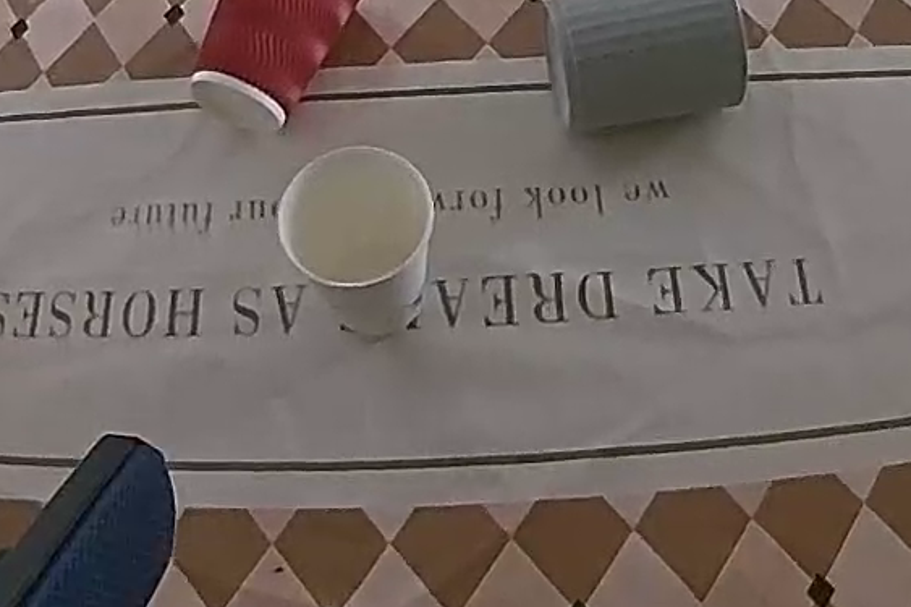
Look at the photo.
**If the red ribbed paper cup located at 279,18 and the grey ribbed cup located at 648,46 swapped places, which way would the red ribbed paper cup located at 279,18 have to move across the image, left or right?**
right

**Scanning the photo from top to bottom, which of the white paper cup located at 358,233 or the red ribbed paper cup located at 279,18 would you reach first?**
the red ribbed paper cup

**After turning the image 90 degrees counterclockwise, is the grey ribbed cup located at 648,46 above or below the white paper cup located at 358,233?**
above

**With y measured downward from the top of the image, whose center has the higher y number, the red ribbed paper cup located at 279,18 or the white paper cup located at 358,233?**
the white paper cup

